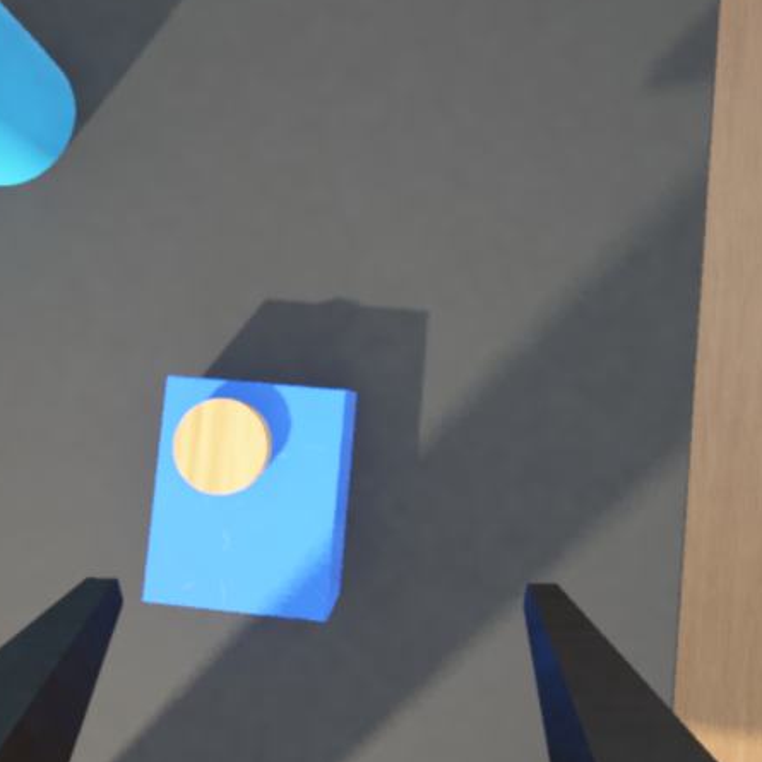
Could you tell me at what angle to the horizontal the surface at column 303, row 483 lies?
About 0 deg
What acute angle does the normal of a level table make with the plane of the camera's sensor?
About 85 deg
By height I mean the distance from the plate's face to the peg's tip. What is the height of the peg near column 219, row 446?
About 0.008 m
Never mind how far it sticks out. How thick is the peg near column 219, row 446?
About 0.037 m
